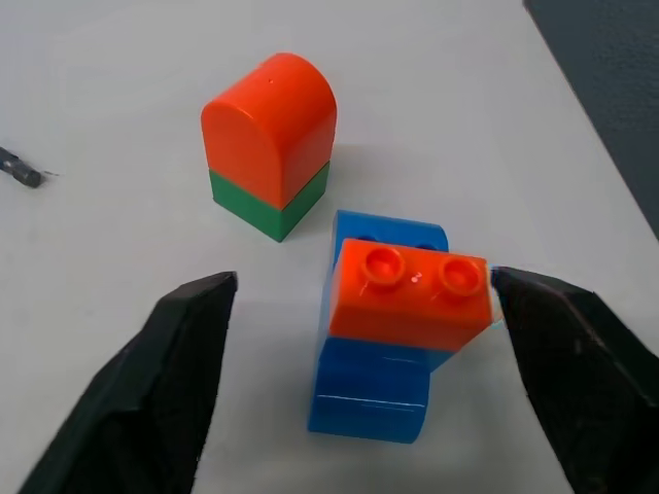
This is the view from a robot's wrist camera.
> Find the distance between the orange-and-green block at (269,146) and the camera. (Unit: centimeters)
Approx. 11.8cm
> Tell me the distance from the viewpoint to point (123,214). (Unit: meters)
Approx. 0.154m
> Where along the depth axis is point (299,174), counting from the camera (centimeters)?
Approx. 13.5cm
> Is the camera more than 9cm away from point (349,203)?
Yes
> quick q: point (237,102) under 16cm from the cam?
Yes
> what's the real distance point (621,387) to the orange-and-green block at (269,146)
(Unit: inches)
Approx. 3.9in
